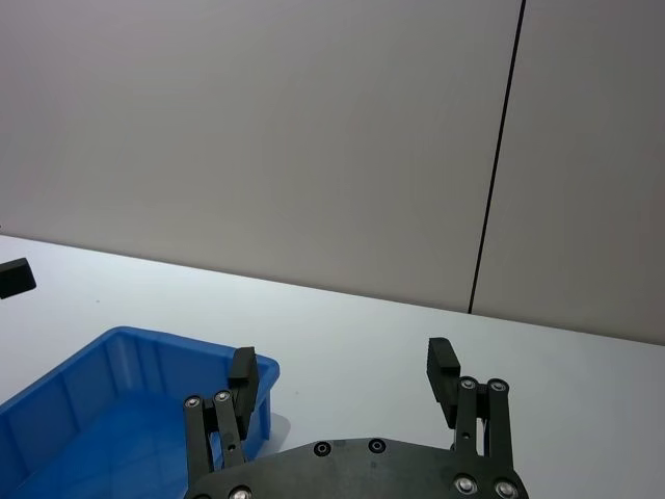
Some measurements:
Point (354, 334) — depth?
About 0.521 meters.
Point (273, 431) — depth?
About 0.378 meters.
Point (635, 409) — depth?
About 0.410 meters.
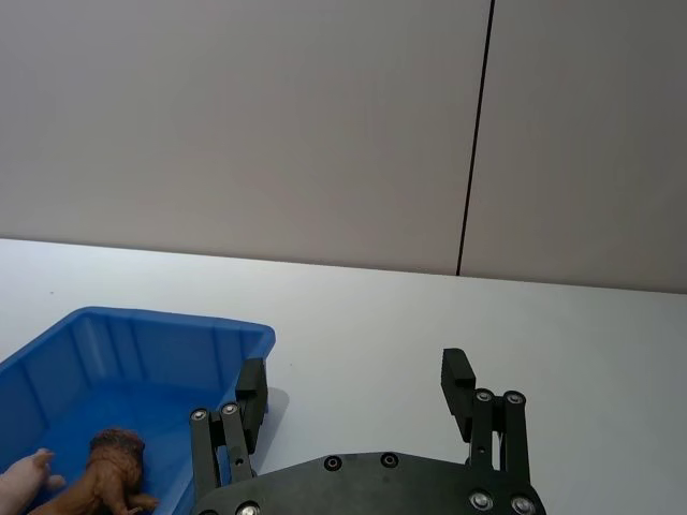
Point (662, 144) — depth?
About 0.460 meters.
Point (19, 322) — depth?
About 0.467 meters.
Point (47, 388) — depth?
About 0.324 meters.
